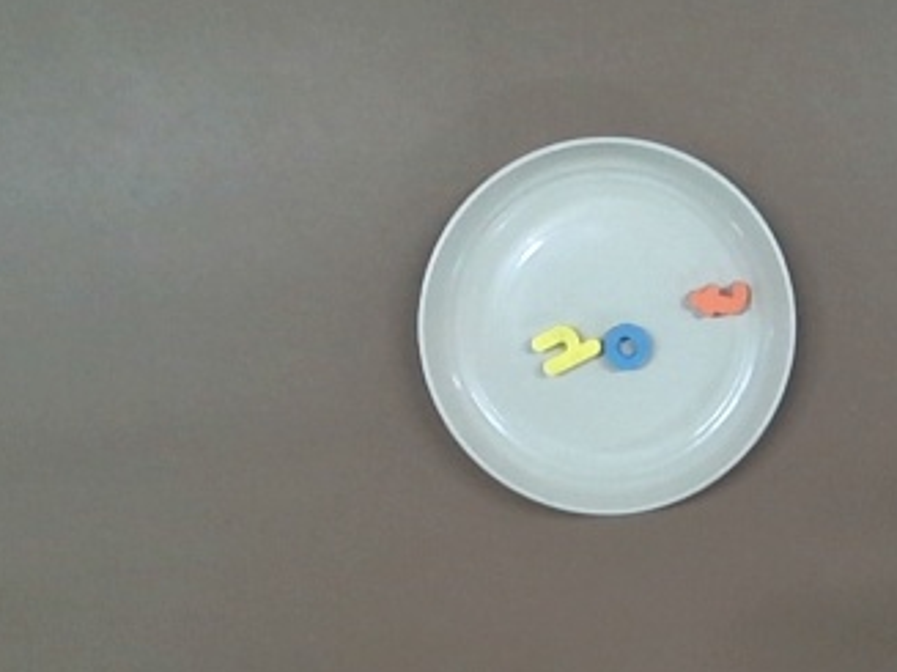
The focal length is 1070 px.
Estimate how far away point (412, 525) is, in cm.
60.4
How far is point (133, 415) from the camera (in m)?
0.595
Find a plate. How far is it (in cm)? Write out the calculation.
Location: (593, 234)
Edge pixels: (418, 326), (794, 326)
Size in the image = 794 - 418 = 376 px
Real size ~ 19.8 cm
Distance = focal length * real size / size in the image = 1070 * 19.8 / 376 = 56.3 cm
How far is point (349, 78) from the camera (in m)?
0.561
